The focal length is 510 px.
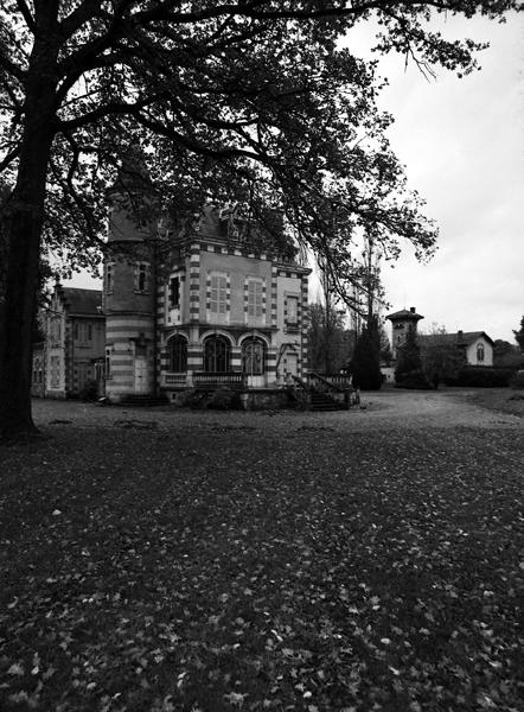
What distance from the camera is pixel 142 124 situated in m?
13.7

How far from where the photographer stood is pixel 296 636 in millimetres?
4590

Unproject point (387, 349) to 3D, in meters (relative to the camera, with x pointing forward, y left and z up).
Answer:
(75.44, -18.58, 0.97)

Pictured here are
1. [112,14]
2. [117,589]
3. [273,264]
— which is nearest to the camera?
[117,589]

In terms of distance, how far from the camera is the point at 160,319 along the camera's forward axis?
31.3 metres

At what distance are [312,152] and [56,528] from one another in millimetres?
9962

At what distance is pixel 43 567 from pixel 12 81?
13844 mm

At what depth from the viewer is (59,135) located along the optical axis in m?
16.6

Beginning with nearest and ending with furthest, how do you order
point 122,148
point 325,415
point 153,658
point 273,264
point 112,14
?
point 153,658
point 112,14
point 122,148
point 325,415
point 273,264

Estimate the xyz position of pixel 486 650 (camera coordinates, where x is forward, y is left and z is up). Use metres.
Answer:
(4.32, -1.91, -2.51)

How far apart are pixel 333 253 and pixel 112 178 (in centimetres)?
825

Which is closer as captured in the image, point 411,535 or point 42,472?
point 411,535

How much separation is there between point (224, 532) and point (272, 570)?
128 cm

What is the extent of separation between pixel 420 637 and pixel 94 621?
3.05 meters

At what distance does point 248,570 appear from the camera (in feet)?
19.4

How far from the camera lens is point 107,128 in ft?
49.9

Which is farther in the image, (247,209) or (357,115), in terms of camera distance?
(247,209)

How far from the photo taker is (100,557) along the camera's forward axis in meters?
6.27

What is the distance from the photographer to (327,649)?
4395 mm

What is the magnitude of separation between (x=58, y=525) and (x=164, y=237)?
26.8 meters

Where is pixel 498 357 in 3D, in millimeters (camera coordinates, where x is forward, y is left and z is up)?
(76125, -35447, -267)

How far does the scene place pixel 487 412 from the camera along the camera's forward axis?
84.2 feet

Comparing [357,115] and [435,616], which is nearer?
[435,616]
